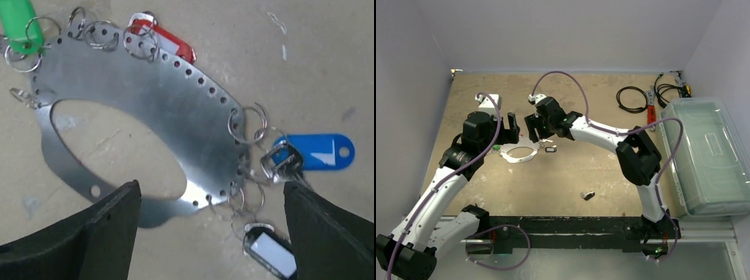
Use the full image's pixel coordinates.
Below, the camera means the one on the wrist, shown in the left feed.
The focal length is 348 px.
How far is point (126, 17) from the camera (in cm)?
23.7
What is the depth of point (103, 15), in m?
0.241
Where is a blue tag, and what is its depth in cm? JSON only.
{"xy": [319, 151], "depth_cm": 21.0}
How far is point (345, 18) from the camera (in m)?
0.206
